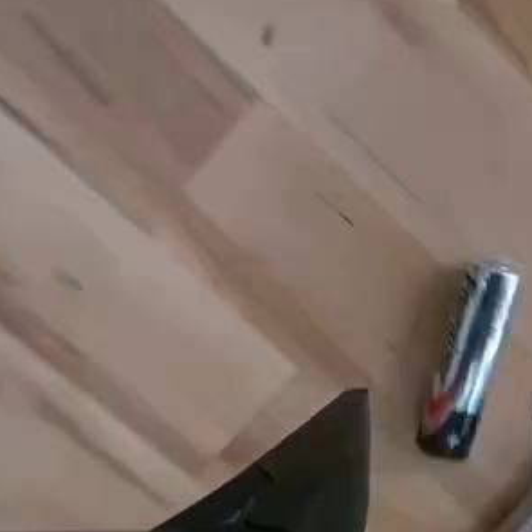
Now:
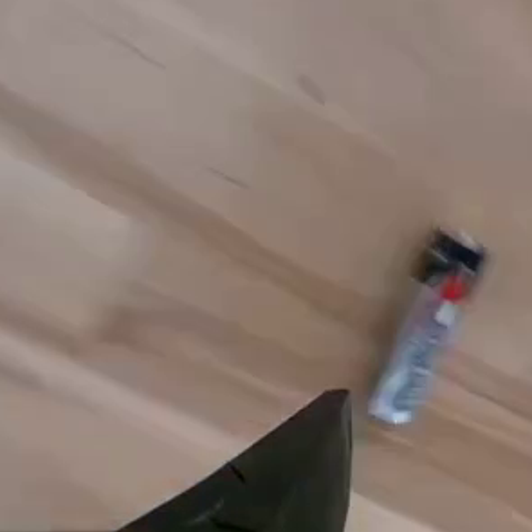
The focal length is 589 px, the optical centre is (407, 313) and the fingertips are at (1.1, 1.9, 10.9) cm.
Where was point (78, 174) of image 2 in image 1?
[254, 311]
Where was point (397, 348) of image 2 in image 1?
out of view
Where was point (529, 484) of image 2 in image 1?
out of view
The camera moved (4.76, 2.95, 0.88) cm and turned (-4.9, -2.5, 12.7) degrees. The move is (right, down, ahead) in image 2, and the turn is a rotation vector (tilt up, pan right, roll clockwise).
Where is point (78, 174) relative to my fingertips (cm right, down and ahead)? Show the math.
In image 1: (254, 311)
Lens distortion: small
Without the rotation = (254, 311) rotated by (4.9, 2.5, -12.7) degrees = (278, 292)
Disparity in x = 278 - 78 = 200 px
Pixels from centre = 278 - 407 = -129 px
Depth = (focal length × move right - pixels from centre × move ahead) / disparity = (589 × 4.76 - (-129) × 0.88) / 200 = (2803.64 - (-113.52)) / 200 = 2917.16 / 200 = 14.6 cm
Right of the camera = (x - centre x) × depth / focal length = (78 - 407) × 14.6 / 589 = -8.2 cm
Down from the camera = (y - centre y) × depth / focal length = (174 - 313) × 14.6 / 589 = -3.4 cm
From the fingertips = (right, down, depth) - fingertips = (-8.2, -3.4, 14.6) - (1.1, 1.9, 10.9) = (-9.3, -5.3, 3.7) cm
Between the fingers? no
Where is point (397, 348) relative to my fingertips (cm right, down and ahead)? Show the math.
In image 1: out of view, so can't triangulate
Estimated depth ≈ 15.5 cm
Right of the camera = (x - centre x) × depth / focal length = (397 - 407) × 15.5 / 589 = -0.3 cm
Down from the camera = (y - centre y) × depth / focal length = (348 - 313) × 15.5 / 589 = 0.9 cm
From the fingertips = (right, down, depth) - fingertips = (-0.3, 0.9, 15.5) - (1.1, 1.9, 10.9) = (-1.4, -1.0, 4.6) cm
Between the fingers? no
